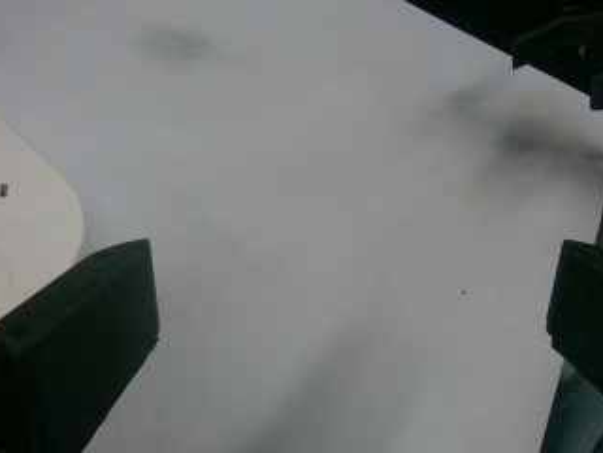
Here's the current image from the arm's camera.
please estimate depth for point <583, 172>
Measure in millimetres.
362 mm.

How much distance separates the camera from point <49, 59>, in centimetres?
27.4 cm.

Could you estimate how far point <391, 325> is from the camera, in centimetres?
20.2 cm.

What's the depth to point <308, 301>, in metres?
0.200 m.

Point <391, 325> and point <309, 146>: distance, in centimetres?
13.8 cm.

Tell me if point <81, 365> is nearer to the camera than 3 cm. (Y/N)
N.

